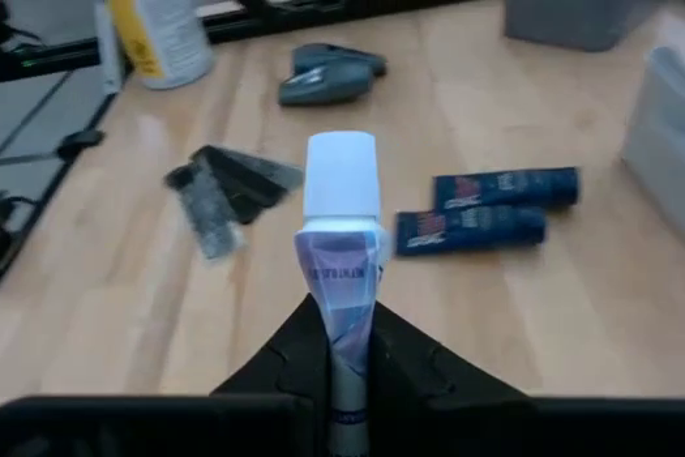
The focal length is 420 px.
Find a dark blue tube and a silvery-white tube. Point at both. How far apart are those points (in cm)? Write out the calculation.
Dark blue tube: pixel (484, 227), depth ≈ 29.1 cm
Silvery-white tube: pixel (342, 248), depth ≈ 8.4 cm
Gap in the image plane ≈ 12.2 cm
Depth gap = 29.1 - 8.4 = 20.7 cm
Total distance = √(gap in the image plane² + depth gap²) = √(12.2² + 20.7²) = 24.0 cm
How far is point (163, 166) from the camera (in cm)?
45.3
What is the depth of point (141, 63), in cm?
55.7
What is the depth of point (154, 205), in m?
0.410
